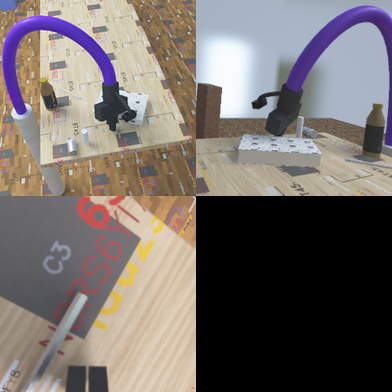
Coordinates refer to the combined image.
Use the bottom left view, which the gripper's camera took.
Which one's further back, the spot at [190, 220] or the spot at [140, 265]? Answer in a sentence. The spot at [190, 220] is further.
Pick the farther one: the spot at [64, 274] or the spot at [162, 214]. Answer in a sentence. The spot at [162, 214] sits farther back.
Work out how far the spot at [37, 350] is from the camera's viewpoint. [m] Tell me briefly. Roughly 0.113 m from the viewpoint.
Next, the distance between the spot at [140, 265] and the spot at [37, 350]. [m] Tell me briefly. 0.069 m or so.
